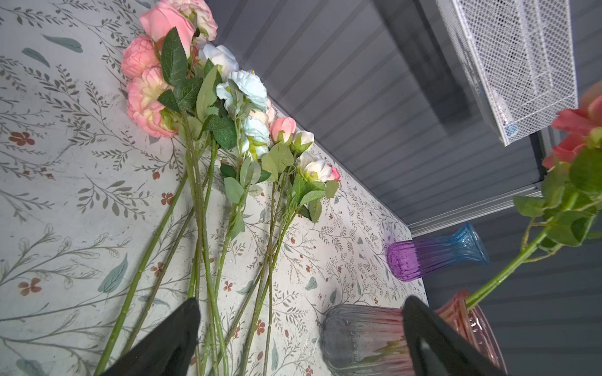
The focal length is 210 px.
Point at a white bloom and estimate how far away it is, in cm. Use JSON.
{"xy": [314, 169], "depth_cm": 43.1}
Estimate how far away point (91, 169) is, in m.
0.223
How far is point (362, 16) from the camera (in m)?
0.418
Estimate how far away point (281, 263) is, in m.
0.352
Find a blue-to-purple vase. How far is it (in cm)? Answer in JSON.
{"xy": [414, 257], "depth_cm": 57.4}
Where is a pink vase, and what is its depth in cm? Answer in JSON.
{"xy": [364, 346], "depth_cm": 29.3}
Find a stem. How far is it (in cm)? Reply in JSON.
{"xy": [105, 357], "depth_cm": 17.3}
